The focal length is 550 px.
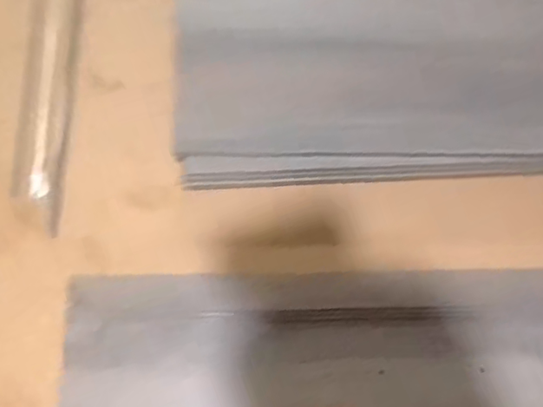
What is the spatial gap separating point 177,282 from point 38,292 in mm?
129

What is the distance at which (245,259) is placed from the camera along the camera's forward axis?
1.763 ft

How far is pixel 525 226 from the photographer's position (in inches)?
22.16

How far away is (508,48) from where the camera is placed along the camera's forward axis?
565 mm

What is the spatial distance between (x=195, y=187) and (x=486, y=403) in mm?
349

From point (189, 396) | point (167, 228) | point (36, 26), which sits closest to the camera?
point (189, 396)

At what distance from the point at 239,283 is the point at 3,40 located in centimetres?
35.6

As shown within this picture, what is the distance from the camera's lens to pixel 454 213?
1.907 ft

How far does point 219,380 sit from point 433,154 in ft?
1.012

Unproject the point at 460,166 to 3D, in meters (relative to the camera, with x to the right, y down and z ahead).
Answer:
(0.195, -0.036, 0.569)

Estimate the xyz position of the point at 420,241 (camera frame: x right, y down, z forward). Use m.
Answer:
(0.162, 0.044, 0.592)

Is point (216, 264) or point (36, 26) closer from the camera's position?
point (216, 264)

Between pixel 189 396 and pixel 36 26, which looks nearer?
pixel 189 396

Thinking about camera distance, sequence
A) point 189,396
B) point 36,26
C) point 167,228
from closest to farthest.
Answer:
point 189,396
point 167,228
point 36,26

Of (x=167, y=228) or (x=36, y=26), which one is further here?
(x=36, y=26)

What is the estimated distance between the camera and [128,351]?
0.511 metres

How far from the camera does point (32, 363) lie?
0.506m

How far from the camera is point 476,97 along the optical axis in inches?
22.29

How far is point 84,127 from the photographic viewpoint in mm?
594

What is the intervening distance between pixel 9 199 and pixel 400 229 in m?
0.396

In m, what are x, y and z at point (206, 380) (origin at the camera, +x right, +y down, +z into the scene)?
(-0.060, 0.166, 0.501)

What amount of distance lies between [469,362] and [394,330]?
77 mm

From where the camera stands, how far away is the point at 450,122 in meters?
0.567
